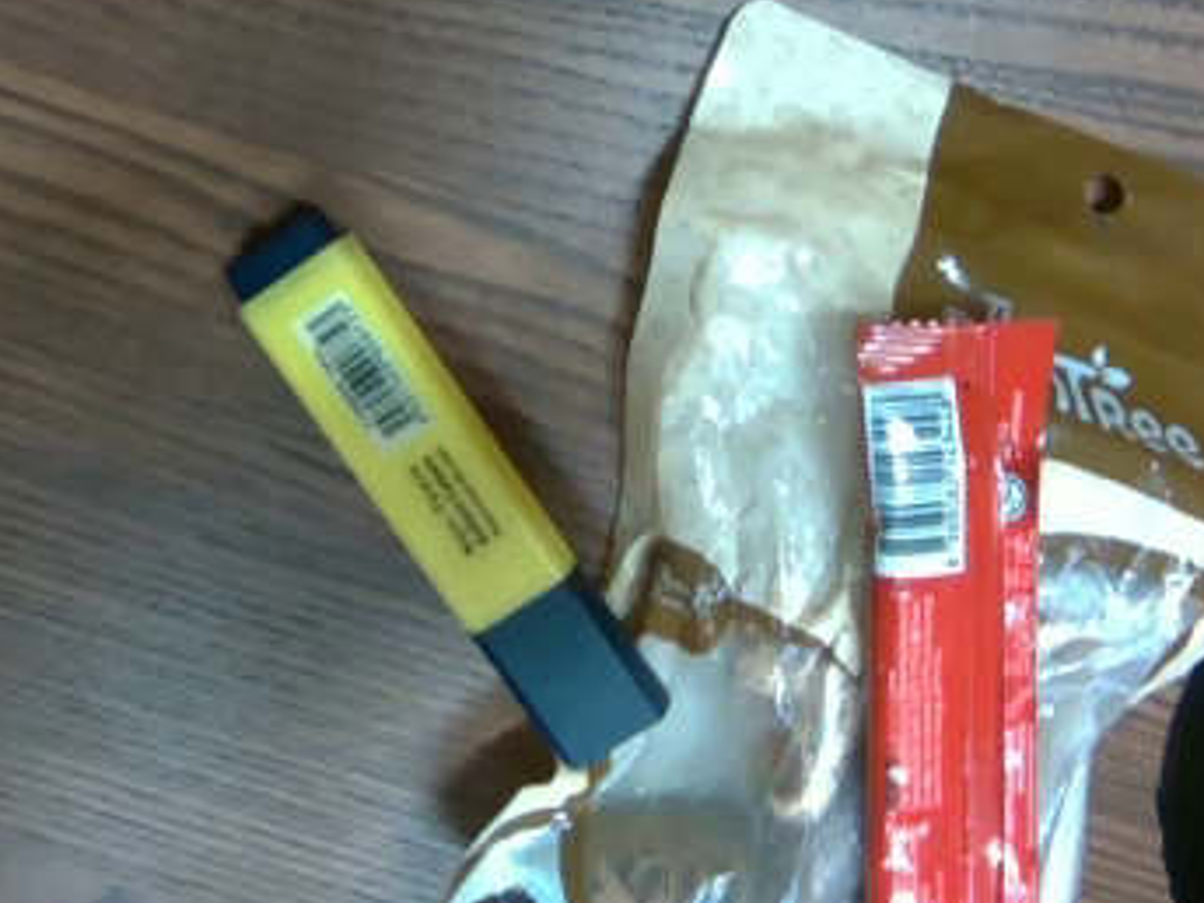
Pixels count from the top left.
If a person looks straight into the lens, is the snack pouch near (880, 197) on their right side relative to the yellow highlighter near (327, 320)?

no

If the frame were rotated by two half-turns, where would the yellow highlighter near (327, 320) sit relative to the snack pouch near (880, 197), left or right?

left

